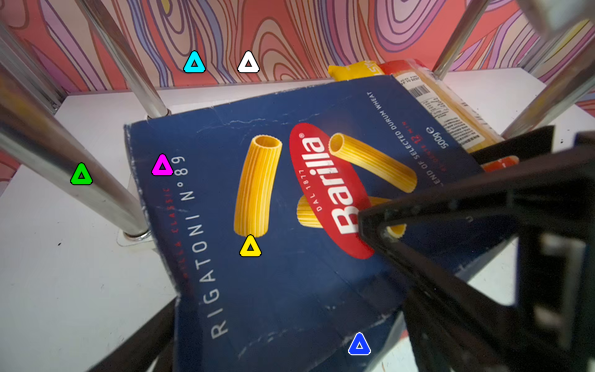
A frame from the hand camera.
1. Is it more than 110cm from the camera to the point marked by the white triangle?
No.
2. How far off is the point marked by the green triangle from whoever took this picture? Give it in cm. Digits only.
13.7
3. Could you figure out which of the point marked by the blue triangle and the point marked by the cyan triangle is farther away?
point marked by the cyan triangle
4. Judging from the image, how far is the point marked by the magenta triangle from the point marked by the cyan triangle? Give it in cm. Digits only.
43.4
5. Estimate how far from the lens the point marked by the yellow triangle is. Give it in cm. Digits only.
9.8
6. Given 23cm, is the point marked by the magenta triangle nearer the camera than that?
Yes.
